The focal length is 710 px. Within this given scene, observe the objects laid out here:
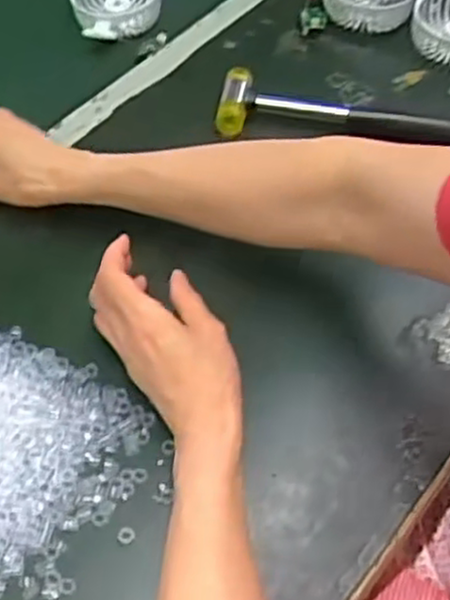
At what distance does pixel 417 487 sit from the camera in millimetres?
446

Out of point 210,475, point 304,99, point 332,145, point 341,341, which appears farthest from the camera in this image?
point 304,99

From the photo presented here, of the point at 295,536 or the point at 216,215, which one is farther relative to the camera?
the point at 216,215

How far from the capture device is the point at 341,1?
27.68 inches

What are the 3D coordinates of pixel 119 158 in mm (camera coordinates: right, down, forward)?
(-77, -102, 535)

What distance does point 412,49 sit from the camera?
0.692m

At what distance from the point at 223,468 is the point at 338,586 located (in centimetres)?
9.8

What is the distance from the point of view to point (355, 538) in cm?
42.6

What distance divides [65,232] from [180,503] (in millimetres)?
251

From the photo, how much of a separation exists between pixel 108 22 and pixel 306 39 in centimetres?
19.3

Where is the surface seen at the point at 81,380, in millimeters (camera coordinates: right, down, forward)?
(-98, 56, 489)

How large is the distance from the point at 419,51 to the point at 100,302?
16.42 inches

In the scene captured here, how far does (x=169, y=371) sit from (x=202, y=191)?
0.458 feet

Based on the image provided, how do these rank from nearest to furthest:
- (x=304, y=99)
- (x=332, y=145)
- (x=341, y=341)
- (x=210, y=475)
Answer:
(x=210, y=475) → (x=332, y=145) → (x=341, y=341) → (x=304, y=99)

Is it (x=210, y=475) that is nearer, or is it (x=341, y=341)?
(x=210, y=475)

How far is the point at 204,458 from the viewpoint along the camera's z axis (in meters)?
0.416

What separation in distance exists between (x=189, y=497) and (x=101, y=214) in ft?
0.804

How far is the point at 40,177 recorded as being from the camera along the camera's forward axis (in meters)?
0.540

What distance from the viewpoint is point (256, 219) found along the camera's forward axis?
492 millimetres

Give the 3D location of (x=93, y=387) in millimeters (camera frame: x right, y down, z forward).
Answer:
(-89, 60, 485)

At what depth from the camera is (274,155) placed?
489 mm

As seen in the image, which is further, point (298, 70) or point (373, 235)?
point (298, 70)

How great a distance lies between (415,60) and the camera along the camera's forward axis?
68.5 centimetres
